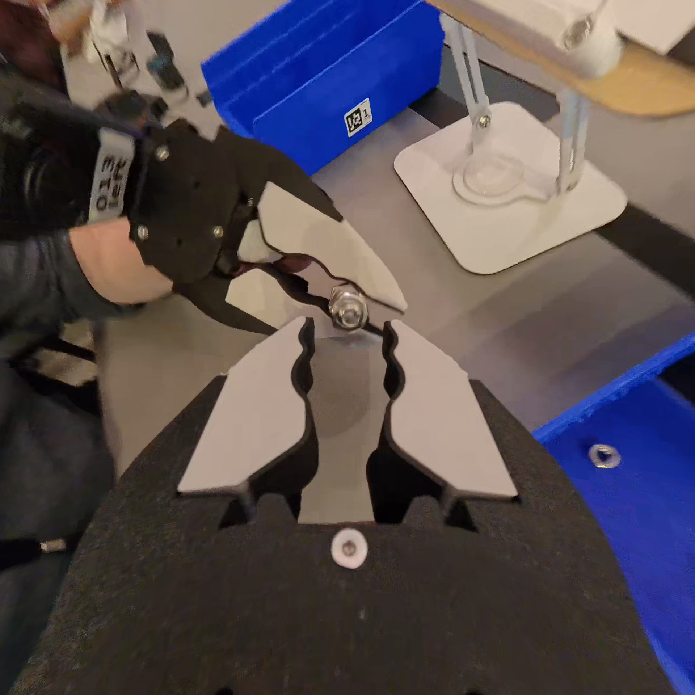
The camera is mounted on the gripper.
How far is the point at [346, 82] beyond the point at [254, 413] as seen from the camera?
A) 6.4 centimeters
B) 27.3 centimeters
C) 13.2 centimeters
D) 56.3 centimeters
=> B
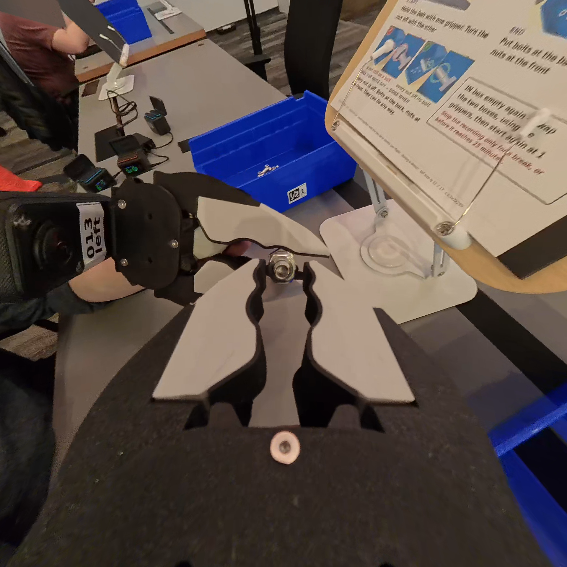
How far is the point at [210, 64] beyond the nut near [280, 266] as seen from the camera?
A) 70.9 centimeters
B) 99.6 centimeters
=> B
